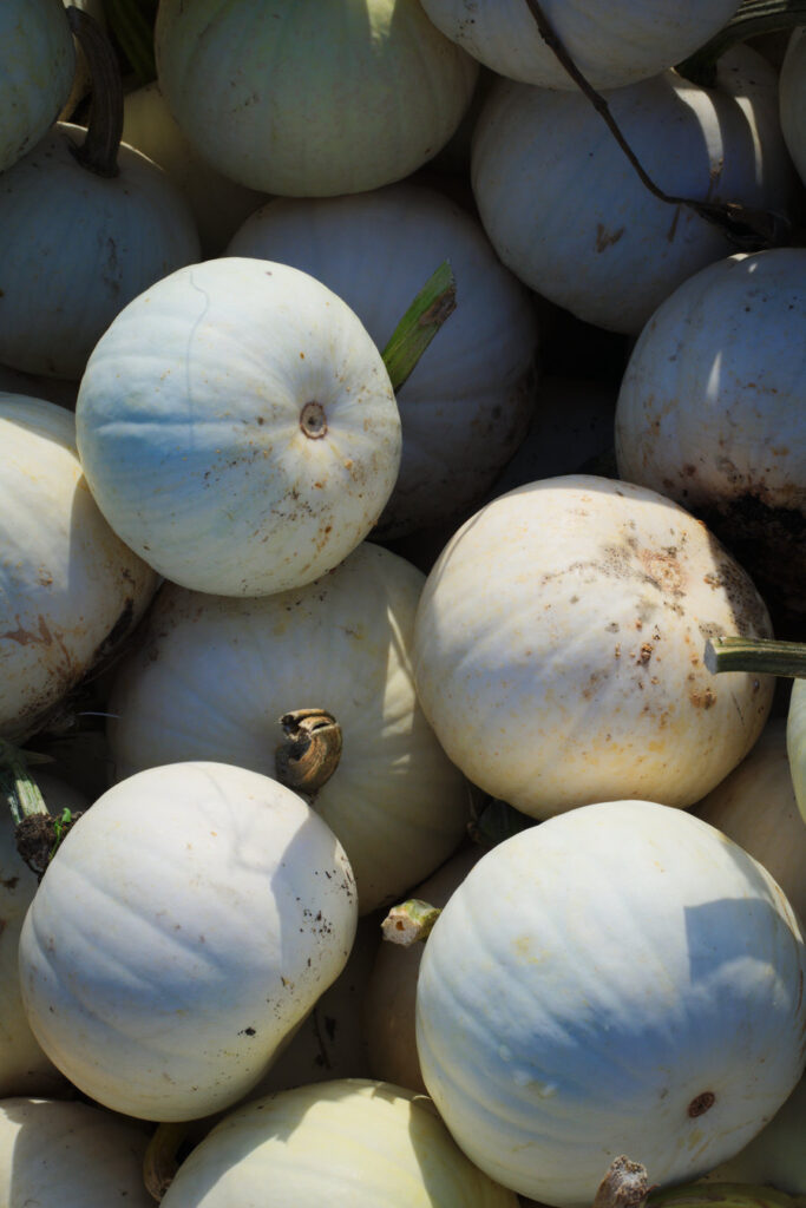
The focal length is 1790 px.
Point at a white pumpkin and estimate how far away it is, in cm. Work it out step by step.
Position in the image: (283, 673)
Endpoints: (152, 611), (467, 807)
Apparent span = √((467 - 152)² + (807 - 611)²) = 371 px
Real span ≈ 21.8 cm
Depth = focal length × real span / apparent span = 1790 × 21.8 / 371 = 105.2 cm
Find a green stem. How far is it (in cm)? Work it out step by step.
Position in the image: (419, 325)
Endpoints: (392, 386), (450, 266)
Apparent span = √((450 - 392)² + (386 - 266)²) = 133 px
Real span ≈ 7.7 cm
Depth = focal length × real span / apparent span = 1790 × 7.7 / 133 = 103.6 cm
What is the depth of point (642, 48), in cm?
101.1
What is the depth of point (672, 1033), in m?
0.855
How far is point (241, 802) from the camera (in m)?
0.934
